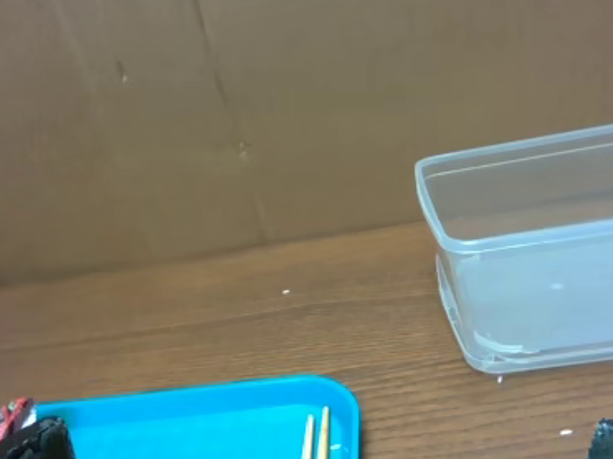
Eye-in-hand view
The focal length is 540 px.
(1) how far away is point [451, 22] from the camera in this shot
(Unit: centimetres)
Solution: 53.4 cm
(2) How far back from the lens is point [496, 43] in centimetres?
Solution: 53.8 cm
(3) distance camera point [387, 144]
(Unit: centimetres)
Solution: 59.4 cm
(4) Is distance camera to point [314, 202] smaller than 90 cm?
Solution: yes
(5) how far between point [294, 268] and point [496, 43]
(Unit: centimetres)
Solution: 31.1 cm
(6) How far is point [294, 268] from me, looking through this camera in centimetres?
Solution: 58.5 cm
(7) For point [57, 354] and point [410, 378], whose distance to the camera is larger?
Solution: point [57, 354]
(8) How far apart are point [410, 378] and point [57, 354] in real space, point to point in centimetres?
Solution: 35.2 cm
